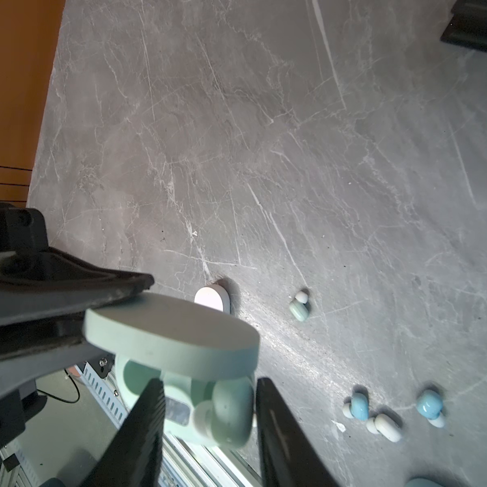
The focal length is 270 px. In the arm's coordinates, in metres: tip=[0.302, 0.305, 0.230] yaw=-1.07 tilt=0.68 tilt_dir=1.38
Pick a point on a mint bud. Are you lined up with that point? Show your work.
Mint bud: at (230, 415)
Spot straight below the gripper: (218, 380)
Gap right in the image ≈ 0.005 m
Gap up in the image ≈ -0.010 m
Image right, in the arm's axes = (cos(yaw), sin(yaw)) = (cos(-1.07), sin(-1.07)) = (0.480, -0.877)
Image up, in the arm's axes = (-sin(yaw), cos(yaw)) = (0.877, 0.480)
Move = gap right · image right + gap up · image up = 0.005 · (0.480, -0.877) + (-0.010) · (0.877, 0.480) = (-0.006, -0.009) m
Goal = tip + move = (0.302, 0.305) + (-0.006, -0.009) = (0.296, 0.296) m
Length of the move = √((-0.006)² + (-0.009)²) = 0.011 m
Lined up (within 0.02 m)? 0.011 < 0.02, so yes
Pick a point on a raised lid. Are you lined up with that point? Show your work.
Raised lid: at (170, 333)
Spot straight below the gripper: (218, 380)
Gap right in the image ≈ 0.001 m
Gap up in the image ≈ 0.027 m
Image right, in the arm's axes = (cos(yaw), sin(yaw)) = (cos(-1.07), sin(-1.07)) = (0.480, -0.877)
Image up, in the arm's axes = (-sin(yaw), cos(yaw)) = (0.877, 0.480)
Move = gap right · image right + gap up · image up = 0.001 · (0.480, -0.877) + 0.027 · (0.877, 0.480) = (0.024, 0.012) m
Goal = tip + move = (0.302, 0.305) + (0.024, 0.012) = (0.326, 0.317) m
Length of the move = √(0.024² + 0.012²) = 0.027 m
Lined up (within 0.02 m)? 0.027 ≥ 0.02, so no
